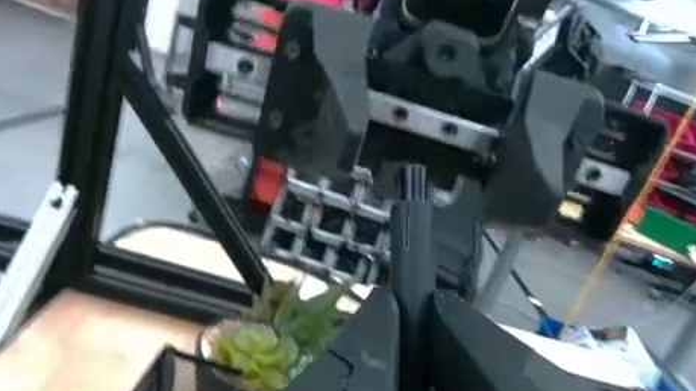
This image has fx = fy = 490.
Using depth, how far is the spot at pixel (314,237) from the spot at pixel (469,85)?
roughly 2.004 m
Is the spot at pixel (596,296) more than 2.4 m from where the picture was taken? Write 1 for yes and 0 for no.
1
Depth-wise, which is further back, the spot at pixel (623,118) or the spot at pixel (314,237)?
the spot at pixel (314,237)
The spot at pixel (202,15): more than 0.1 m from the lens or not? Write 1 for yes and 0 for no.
1
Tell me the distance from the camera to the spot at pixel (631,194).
roughly 0.195 m
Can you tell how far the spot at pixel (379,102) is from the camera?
roughly 0.191 m
